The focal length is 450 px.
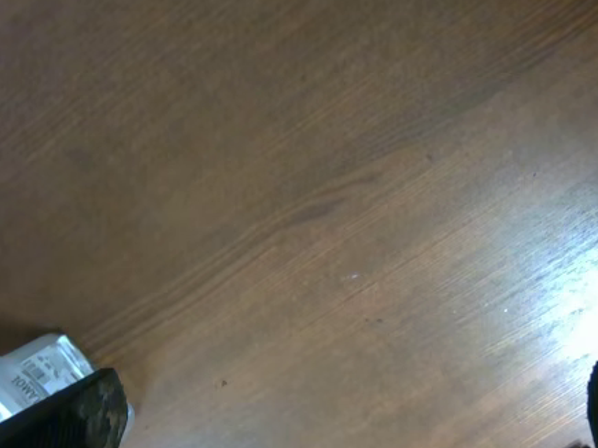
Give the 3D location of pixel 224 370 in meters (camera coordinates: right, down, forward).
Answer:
(-0.066, 0.132, 0.408)

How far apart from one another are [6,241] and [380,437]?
37.7cm

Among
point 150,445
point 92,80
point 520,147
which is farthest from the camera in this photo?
point 150,445

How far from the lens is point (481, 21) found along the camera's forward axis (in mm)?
341

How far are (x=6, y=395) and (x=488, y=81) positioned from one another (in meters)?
0.426

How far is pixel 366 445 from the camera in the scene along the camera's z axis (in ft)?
1.331

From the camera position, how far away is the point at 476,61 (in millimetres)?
346

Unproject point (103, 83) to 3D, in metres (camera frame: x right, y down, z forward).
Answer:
(-0.159, -0.115, 0.381)

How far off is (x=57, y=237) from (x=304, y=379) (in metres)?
0.250

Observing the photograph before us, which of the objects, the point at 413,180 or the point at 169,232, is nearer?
the point at 413,180

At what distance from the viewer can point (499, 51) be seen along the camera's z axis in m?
0.343

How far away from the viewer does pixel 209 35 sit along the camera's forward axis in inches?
14.43

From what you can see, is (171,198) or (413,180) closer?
(413,180)

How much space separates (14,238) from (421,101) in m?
0.368

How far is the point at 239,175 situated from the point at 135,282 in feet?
0.438

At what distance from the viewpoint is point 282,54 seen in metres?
0.362

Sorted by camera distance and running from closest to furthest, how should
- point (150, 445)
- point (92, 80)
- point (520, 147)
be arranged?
point (520, 147) → point (92, 80) → point (150, 445)

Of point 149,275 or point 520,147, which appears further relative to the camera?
point 149,275

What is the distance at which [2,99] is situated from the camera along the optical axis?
0.393 m

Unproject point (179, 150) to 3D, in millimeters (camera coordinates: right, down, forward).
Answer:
(-98, -61, 383)

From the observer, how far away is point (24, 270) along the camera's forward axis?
41.3 cm

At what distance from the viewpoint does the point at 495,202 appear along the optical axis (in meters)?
0.361

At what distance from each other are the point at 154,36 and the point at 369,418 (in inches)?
14.83
